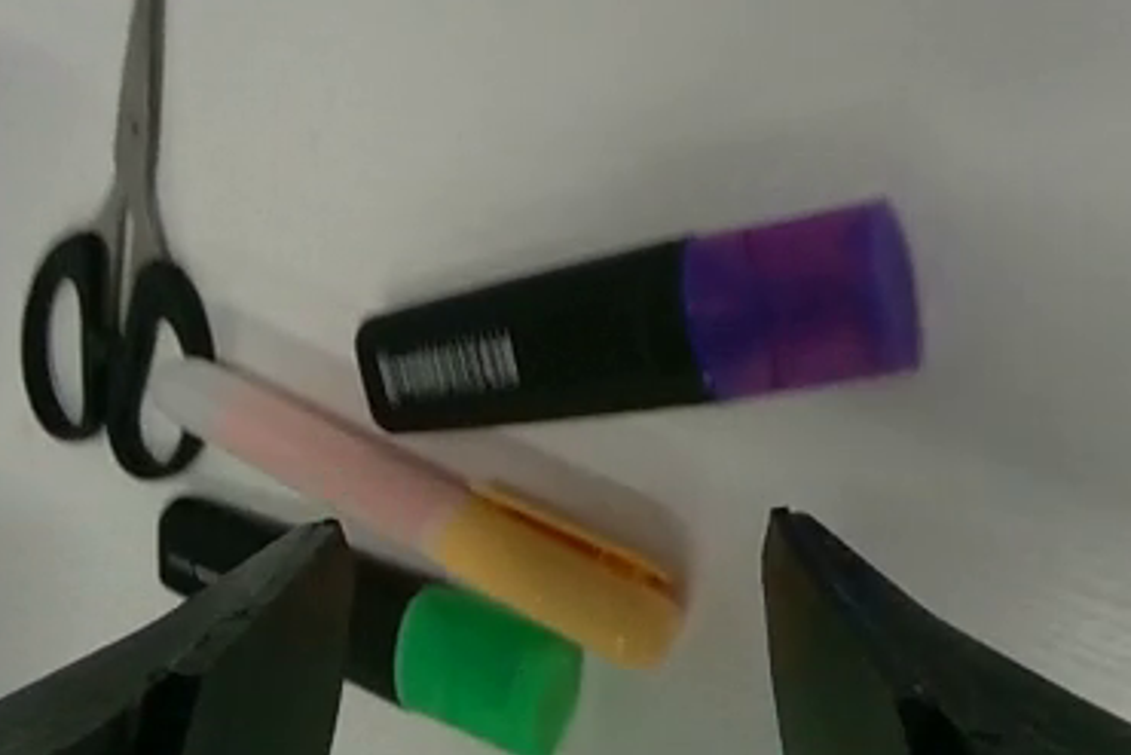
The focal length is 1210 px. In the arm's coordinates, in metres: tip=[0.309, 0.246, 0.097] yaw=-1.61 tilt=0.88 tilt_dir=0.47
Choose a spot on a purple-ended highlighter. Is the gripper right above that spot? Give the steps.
Purple-ended highlighter: at (771, 307)
Spot straight below the gripper: (759, 453)
Offset right in the picture ≈ 0.010 m
Offset up in the picture ≈ 0.025 m
Picture right, in the arm's axes = (cos(yaw), sin(yaw)) = (cos(-1.61), sin(-1.61)) = (-0.039, -0.999)
Picture up, in the arm's axes = (-sin(yaw), cos(yaw)) = (0.999, -0.039)
Move = offset right · picture right + offset up · picture up = 0.010 · (-0.039, -0.999) + 0.025 · (0.999, -0.039) = (0.025, -0.011) m
Goal = tip + move = (0.309, 0.246) + (0.025, -0.011) = (0.334, 0.235) m
Length of the move = √(0.025² + (-0.011)²) = 0.027 m
Lined up (within 0.02 m)? 0.027 ≥ 0.02, so no
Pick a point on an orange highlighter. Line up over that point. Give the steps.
Orange highlighter: at (502, 545)
Spot straight below the gripper: (759, 453)
Offset right in the picture ≈ -0.041 m
Offset up in the picture ≈ -0.018 m
Picture right, in the arm's axes = (cos(yaw), sin(yaw)) = (cos(-1.61), sin(-1.61)) = (-0.039, -0.999)
Picture up, in the arm's axes = (-sin(yaw), cos(yaw)) = (0.999, -0.039)
Move = offset right · picture right + offset up · picture up = -0.041 · (-0.039, -0.999) + (-0.018) · (0.999, -0.039) = (-0.016, 0.042) m
Goal = tip + move = (0.309, 0.246) + (-0.016, 0.042) = (0.293, 0.288) m
Length of the move = √((-0.016)² + 0.042²) = 0.045 m
Lined up before moving (within 0.02 m)? 0.045 ≥ 0.02, so no
